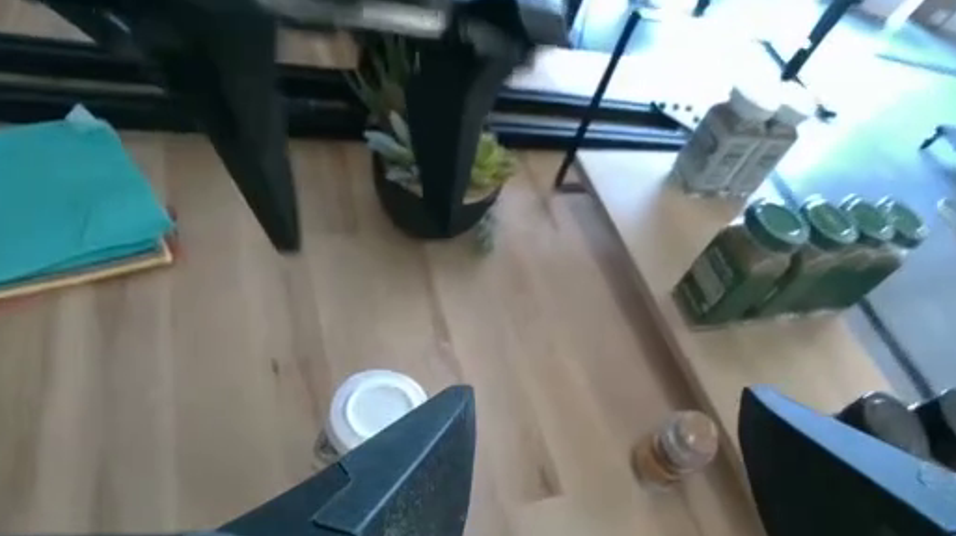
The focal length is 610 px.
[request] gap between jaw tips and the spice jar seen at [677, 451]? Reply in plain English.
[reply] Distance from the claw tips to the spice jar seen at [677, 451] is estimated at 0.298 m.
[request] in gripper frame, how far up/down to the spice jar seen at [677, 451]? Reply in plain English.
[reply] The up/down move of the end effector in its own frame that lines it up with the spice jar seen at [677, 451] is 0.168 m down.
